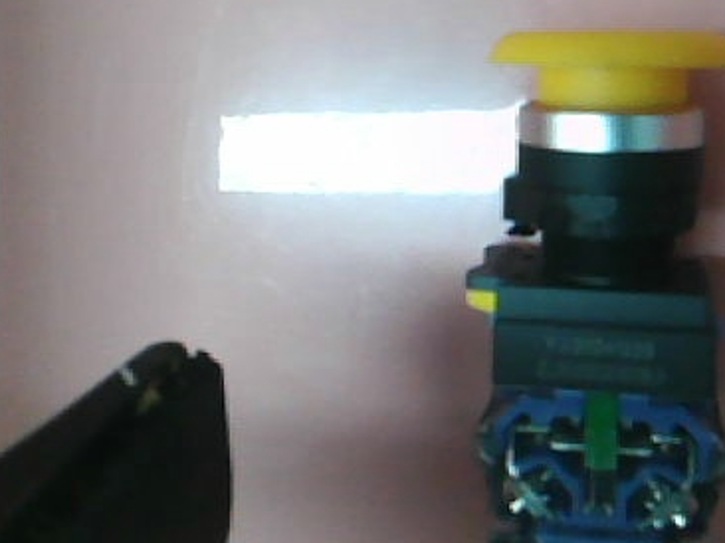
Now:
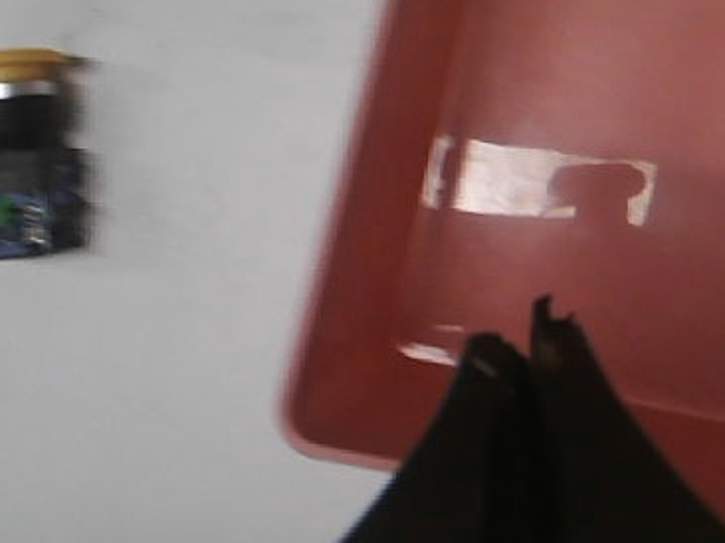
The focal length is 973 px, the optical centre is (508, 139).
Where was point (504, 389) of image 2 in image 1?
on the gripper
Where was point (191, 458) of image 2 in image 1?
out of view
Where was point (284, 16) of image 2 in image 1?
out of view
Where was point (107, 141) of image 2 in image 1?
out of view
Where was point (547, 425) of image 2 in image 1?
on the gripper
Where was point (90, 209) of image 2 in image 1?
out of view
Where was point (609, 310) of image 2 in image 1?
out of view
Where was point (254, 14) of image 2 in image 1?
out of view
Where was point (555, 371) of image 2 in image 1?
on the gripper
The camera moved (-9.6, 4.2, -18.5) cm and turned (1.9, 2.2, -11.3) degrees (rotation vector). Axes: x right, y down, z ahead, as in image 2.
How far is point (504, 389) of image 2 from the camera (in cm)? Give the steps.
Same point in image 1: it moves with the camera, so can't triangulate
Depth: about 9.7 cm
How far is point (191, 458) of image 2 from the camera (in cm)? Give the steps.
Same point in image 1: out of view, so can't triangulate
Depth: about 37.8 cm
